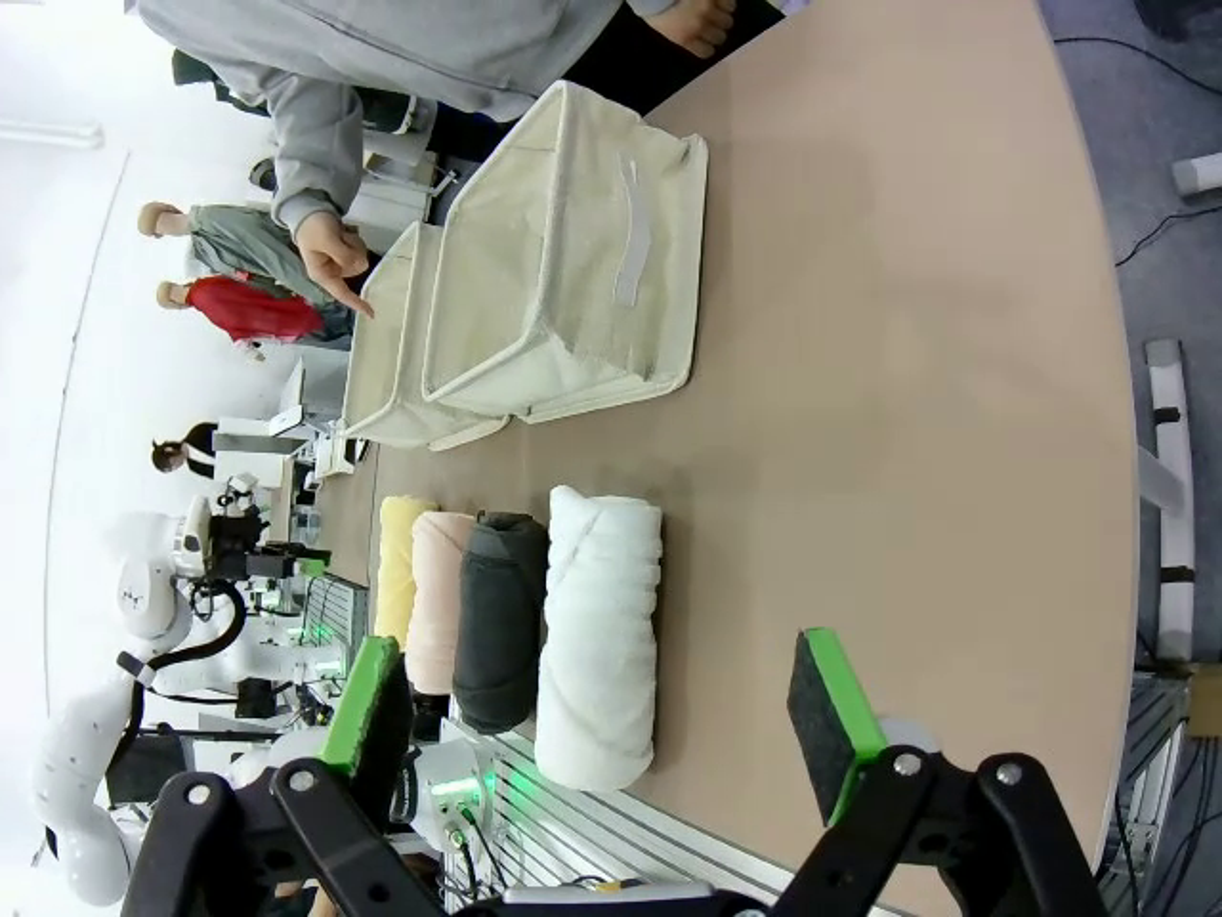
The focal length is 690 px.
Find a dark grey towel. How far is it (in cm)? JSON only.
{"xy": [503, 581], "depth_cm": 61.3}
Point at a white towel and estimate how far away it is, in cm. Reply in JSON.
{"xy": [600, 650], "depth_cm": 46.0}
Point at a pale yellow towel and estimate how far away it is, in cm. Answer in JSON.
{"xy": [396, 581], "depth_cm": 90.8}
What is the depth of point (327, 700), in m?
2.16
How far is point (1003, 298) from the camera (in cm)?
30.2
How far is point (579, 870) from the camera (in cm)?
79.5
